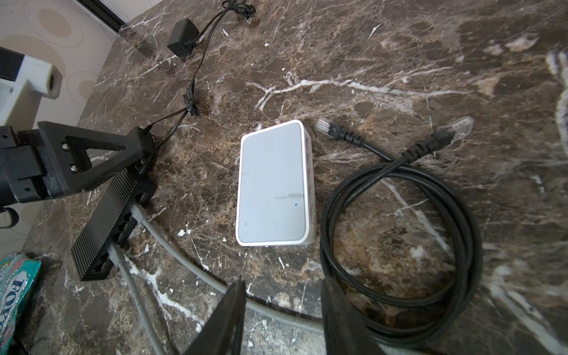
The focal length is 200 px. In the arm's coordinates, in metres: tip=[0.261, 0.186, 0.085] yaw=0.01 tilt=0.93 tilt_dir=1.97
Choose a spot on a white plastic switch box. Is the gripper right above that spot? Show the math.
White plastic switch box: pixel (277, 195)
Going straight down, the gripper lands at: (325, 276)
Offset right in the image ≈ -0.030 m
Offset up in the image ≈ 0.060 m
Image right, in the arm's axes = (cos(yaw), sin(yaw)) = (cos(0.01), sin(0.01)) = (1.000, 0.010)
Image up, in the arm's axes = (-sin(yaw), cos(yaw)) = (-0.010, 1.000)
Move = offset right × image right + offset up × image up = -0.030 × (1.000, 0.010) + 0.060 × (-0.010, 1.000) = (-0.031, 0.060) m
Target = tip + move = (0.261, 0.186) + (-0.031, 0.060) = (0.230, 0.246) m
Distance to move = √((-0.031)² + 0.060²) = 0.068 m
Lined up (within 0.02 m)? 0.068 ≥ 0.02, so no
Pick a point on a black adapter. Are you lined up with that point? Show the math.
Black adapter: pixel (186, 32)
Going straight down, the gripper lands at: (325, 276)
Offset right in the image ≈ -0.203 m
Offset up in the image ≈ 0.351 m
Image right, in the arm's axes = (cos(yaw), sin(yaw)) = (cos(0.01), sin(0.01)) = (1.000, 0.010)
Image up, in the arm's axes = (-sin(yaw), cos(yaw)) = (-0.010, 1.000)
Move = offset right × image right + offset up × image up = -0.203 × (1.000, 0.010) + 0.351 × (-0.010, 1.000) = (-0.207, 0.349) m
Target = tip + move = (0.261, 0.186) + (-0.207, 0.349) = (0.054, 0.535) m
Distance to move = √((-0.207)² + 0.349²) = 0.406 m
Lined up (within 0.02 m)? 0.406 ≥ 0.02, so no
